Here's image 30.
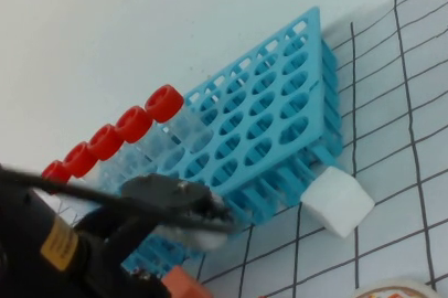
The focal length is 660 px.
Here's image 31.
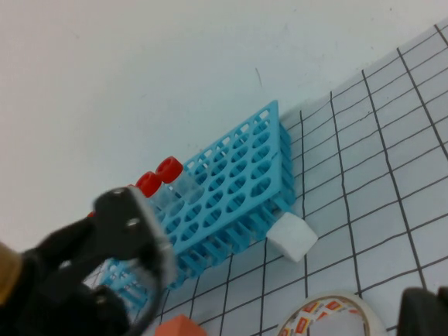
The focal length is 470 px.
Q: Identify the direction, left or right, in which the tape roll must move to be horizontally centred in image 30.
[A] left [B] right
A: A
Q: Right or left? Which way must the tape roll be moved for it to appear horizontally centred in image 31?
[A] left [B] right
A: A
